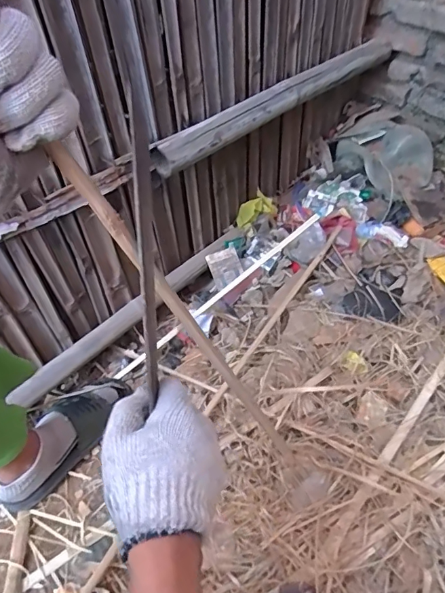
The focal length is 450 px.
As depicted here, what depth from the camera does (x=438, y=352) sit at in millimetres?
874

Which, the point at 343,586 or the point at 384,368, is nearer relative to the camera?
the point at 343,586

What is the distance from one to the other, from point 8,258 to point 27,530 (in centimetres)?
45.2

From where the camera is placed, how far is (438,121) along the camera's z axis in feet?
3.941

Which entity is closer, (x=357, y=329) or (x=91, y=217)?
(x=91, y=217)

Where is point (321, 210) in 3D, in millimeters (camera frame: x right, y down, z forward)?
(252, -219, 1150)

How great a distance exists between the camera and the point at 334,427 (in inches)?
31.14

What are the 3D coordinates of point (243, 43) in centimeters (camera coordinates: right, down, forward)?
(4.1, -48.6, 86.3)

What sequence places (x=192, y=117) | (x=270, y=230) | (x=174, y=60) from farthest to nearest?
(x=270, y=230) → (x=192, y=117) → (x=174, y=60)

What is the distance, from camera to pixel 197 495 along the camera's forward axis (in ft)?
1.104

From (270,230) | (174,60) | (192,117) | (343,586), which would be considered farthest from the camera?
(270,230)

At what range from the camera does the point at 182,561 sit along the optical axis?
0.306 metres

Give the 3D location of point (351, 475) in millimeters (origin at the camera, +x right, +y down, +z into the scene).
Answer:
(209, 289, 727)

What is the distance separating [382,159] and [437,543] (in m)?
0.895

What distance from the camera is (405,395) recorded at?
84.1cm

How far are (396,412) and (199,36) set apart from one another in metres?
0.756

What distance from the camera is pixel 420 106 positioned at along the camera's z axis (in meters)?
1.223

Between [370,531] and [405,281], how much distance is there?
1.654ft

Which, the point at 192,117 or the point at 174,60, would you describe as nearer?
the point at 174,60

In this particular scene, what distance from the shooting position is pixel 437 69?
114.4 cm

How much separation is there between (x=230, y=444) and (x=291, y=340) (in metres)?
0.250

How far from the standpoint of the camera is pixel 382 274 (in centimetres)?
100.6

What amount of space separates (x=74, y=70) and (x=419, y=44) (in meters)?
0.937
